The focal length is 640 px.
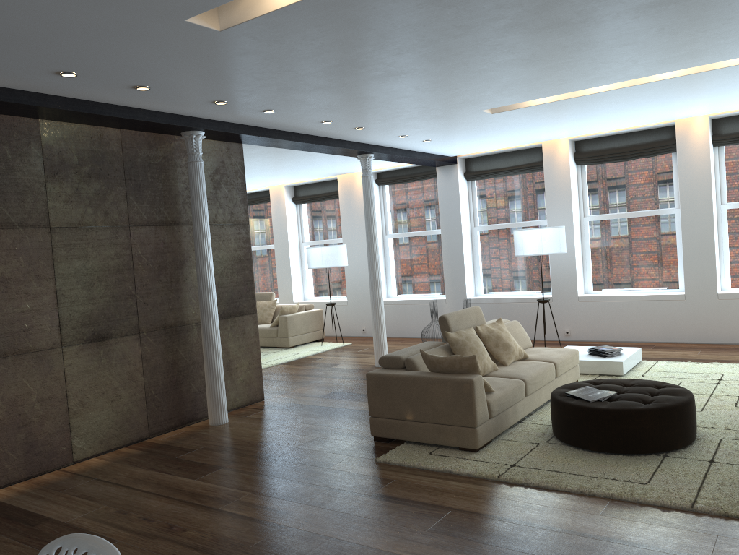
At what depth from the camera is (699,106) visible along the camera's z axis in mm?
7593

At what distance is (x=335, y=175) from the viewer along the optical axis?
470 inches

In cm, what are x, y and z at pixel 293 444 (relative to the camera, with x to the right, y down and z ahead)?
(-65, 143, 549)

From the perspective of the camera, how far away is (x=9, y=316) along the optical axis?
16.5 feet

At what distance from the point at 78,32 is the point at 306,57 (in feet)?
4.86

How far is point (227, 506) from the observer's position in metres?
4.24

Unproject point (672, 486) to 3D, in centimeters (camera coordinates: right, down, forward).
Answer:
(187, 129, 395)

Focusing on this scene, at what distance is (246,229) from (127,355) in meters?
1.98

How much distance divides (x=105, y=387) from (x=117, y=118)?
2348 mm

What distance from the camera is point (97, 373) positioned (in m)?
5.63

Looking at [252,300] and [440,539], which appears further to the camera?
[252,300]

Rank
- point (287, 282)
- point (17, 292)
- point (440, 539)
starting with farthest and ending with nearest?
point (287, 282) > point (17, 292) > point (440, 539)

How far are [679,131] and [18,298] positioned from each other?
806 cm

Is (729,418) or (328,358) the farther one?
(328,358)

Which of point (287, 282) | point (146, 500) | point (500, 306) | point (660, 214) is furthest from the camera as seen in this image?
point (287, 282)

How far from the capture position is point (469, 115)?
7071mm

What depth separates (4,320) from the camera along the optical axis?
5007 millimetres

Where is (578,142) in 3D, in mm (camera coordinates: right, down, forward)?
(3142, -2035, 9626)

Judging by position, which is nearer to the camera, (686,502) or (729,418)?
(686,502)

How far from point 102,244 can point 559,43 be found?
4.15m

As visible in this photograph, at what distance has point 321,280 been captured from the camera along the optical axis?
12.8 m

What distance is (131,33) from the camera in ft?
12.4

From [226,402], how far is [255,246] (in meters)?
7.66
